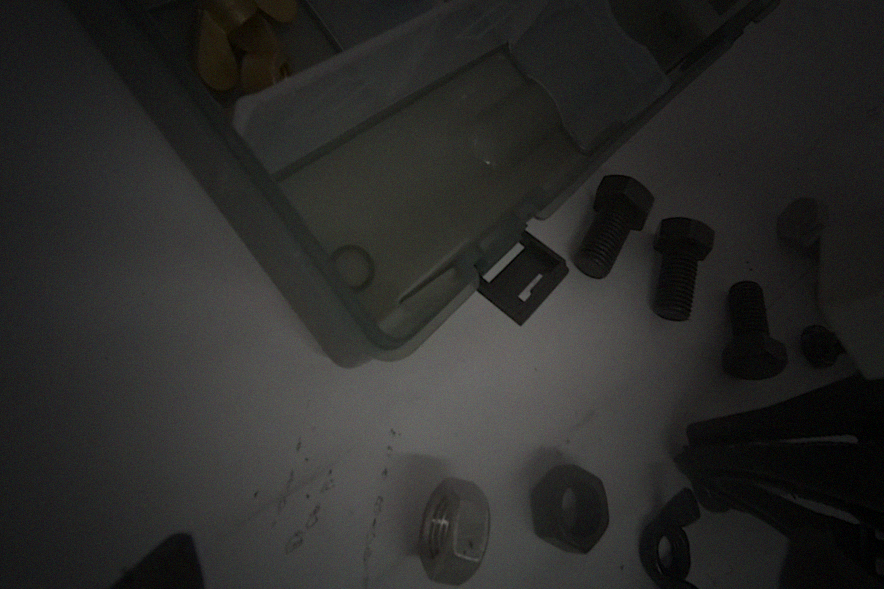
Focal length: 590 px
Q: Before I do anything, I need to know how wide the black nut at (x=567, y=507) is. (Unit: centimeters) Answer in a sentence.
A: The span of the black nut at (x=567, y=507) from edge to edge is 2.8 cm.
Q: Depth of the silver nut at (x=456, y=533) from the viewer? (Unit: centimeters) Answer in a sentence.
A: The photo places the silver nut at (x=456, y=533) at a depth of 16.7 cm.
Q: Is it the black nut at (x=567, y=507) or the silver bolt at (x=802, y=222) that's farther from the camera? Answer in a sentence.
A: Between the black nut at (x=567, y=507) and the silver bolt at (x=802, y=222), the object deeper in the scene is the silver bolt.
